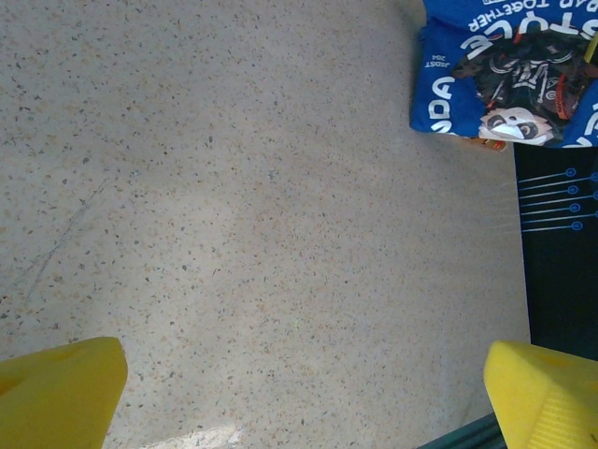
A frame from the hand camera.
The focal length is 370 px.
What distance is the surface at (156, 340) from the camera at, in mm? 248 mm.
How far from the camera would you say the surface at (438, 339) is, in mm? 486 mm.
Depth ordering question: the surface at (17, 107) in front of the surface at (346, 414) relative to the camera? Yes.
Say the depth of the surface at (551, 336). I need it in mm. 707 mm.
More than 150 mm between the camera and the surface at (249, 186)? Yes.
